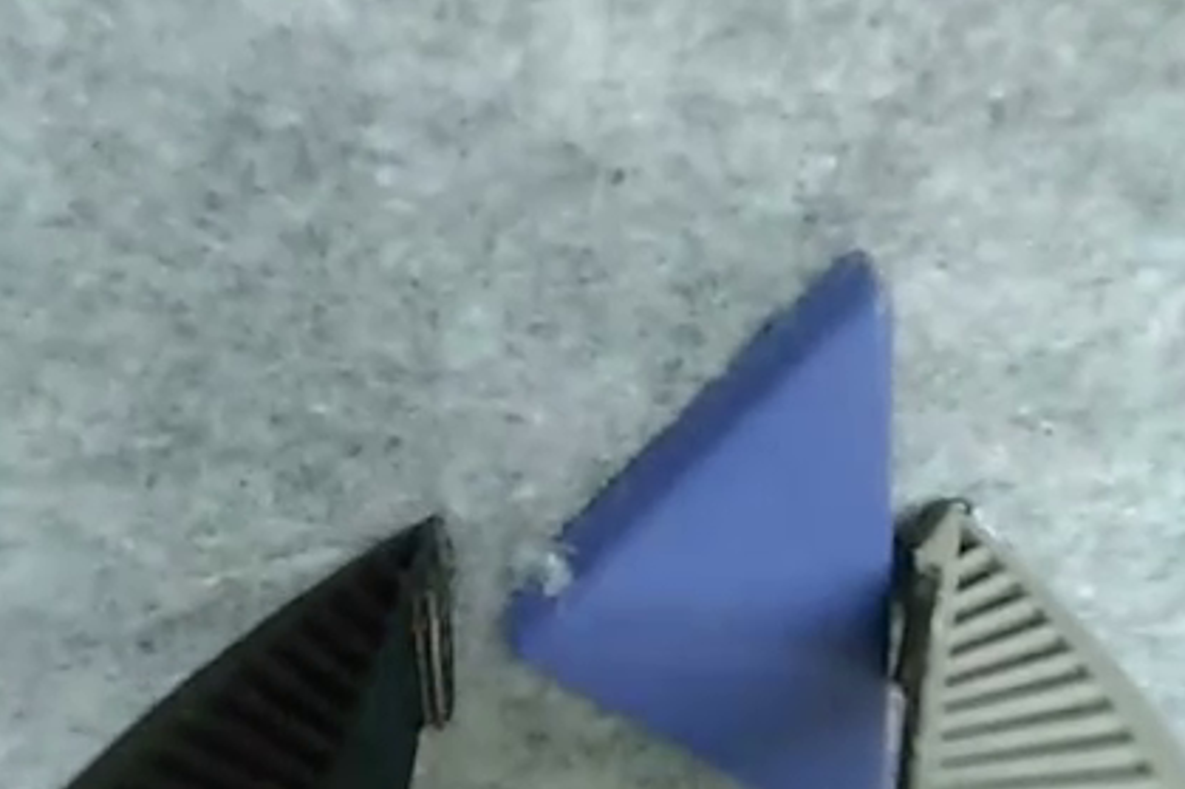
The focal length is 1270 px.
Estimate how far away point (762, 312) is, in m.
0.104
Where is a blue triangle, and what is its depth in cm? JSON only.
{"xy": [716, 603], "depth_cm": 11.2}
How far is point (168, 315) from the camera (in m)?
0.105
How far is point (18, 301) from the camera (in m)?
0.105
